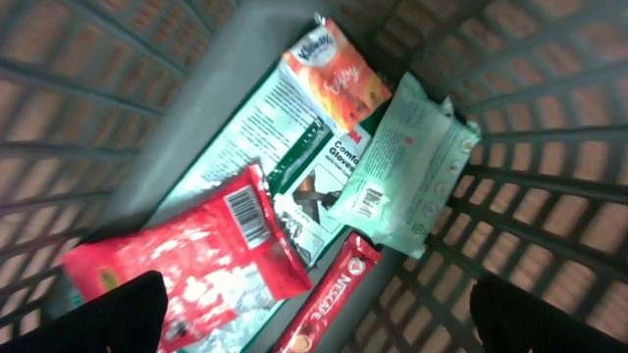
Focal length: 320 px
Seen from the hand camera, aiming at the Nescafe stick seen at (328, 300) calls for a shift down.
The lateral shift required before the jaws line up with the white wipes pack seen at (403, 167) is 0.07 metres to the right.
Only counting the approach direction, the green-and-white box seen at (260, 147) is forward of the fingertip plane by 0.17 metres.
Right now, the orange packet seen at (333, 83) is 0.17 metres from the gripper tips.
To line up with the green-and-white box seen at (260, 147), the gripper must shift left.
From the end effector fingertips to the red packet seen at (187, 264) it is 0.17 metres.
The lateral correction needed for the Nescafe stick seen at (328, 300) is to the right.
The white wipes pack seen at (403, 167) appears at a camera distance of 0.25 metres.
